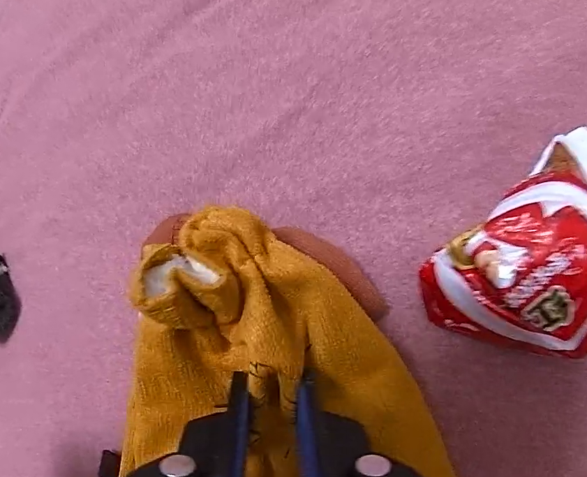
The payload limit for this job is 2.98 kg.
Is the gap between the camera and point (442, 142) smaller than 100 mm? True or false?

False

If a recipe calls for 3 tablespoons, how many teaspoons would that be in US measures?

Three tablespoons equal 9 teaspoons.

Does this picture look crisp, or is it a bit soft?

A bit soft

What's the distance from my viewpoint to the pink bed cover seen at (342, 15) (mm)?

180 mm

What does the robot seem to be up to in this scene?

It seems to be grasping or handling a mustard-yellow cloth item.

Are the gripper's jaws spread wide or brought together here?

They are nearly closed, with only a narrow gap between them.

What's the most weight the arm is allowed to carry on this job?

2.98 kg

